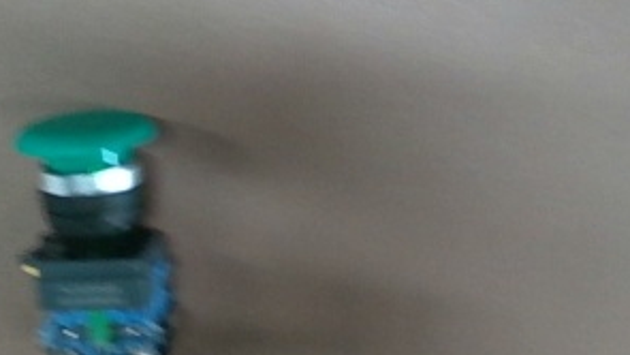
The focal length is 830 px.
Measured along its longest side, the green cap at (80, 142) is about 3.8 cm.
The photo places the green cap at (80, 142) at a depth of 22.3 cm.
